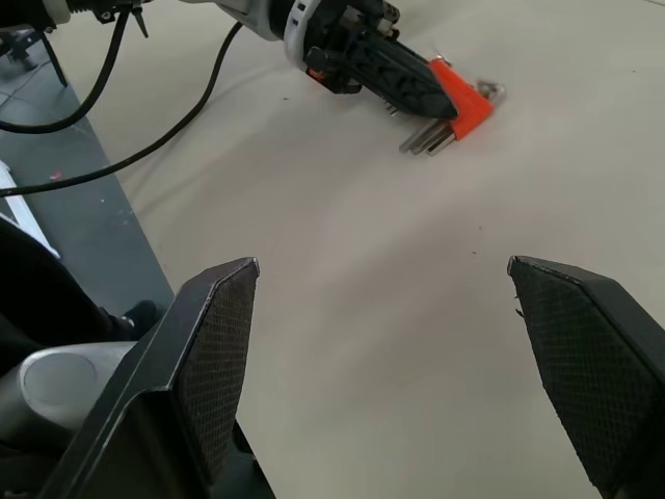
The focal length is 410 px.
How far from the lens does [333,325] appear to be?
0.206 metres

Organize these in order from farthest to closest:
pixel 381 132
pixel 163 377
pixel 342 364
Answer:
pixel 381 132, pixel 342 364, pixel 163 377

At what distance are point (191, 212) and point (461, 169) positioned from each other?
17.5 centimetres

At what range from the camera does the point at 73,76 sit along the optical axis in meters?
0.393

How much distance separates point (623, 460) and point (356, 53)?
247mm

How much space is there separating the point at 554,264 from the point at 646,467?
41mm

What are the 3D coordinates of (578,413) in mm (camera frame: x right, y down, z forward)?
(45, 30, 75)

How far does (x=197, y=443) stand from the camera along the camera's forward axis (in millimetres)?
62

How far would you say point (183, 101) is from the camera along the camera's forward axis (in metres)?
0.341

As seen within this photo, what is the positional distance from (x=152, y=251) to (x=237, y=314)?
20.7cm

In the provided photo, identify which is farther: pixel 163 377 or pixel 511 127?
pixel 511 127

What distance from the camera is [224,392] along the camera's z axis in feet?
0.240

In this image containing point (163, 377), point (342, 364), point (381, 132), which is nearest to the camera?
point (163, 377)

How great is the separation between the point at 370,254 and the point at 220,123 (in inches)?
6.81

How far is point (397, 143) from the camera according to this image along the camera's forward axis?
0.866 ft

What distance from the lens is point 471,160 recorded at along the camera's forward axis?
24.5cm

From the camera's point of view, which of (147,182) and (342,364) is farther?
(147,182)

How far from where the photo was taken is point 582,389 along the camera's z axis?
0.242 ft

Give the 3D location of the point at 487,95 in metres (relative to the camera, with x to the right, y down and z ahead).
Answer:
(0.102, -0.100, 0.267)

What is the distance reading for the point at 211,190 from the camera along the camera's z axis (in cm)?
28.3

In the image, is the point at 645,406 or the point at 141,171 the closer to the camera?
the point at 645,406

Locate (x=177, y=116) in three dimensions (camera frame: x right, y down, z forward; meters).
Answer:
(-0.124, -0.107, 0.333)
